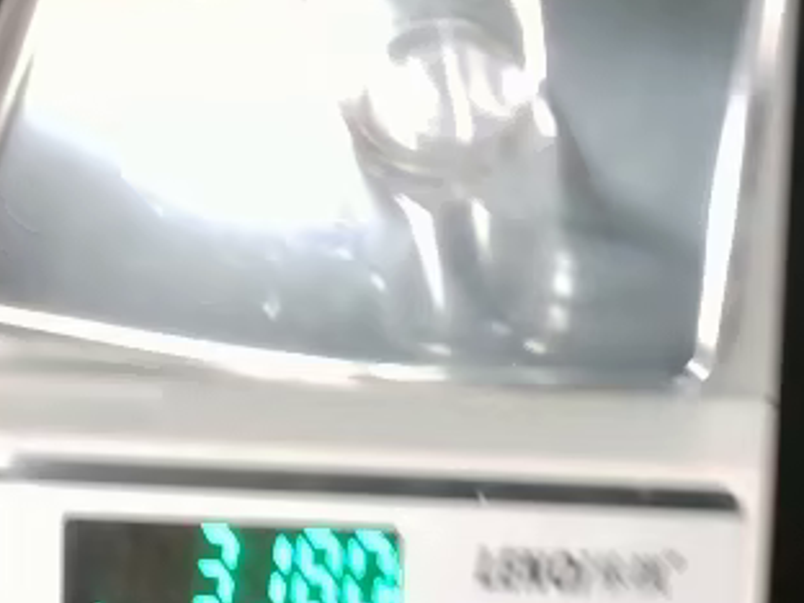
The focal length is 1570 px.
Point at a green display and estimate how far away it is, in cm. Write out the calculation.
Pixel: (230, 575)
Opposite edges: (66, 565), (400, 585)
Apparent size = √((400 - 66)² + (585 - 565)²) = 335 px
True size ≈ 7.7 cm
Depth = focal length · true size / apparent size = 1570 · 7.7 / 335 = 36.1 cm
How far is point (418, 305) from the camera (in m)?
0.360
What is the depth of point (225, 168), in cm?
37.6
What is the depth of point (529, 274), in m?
0.363
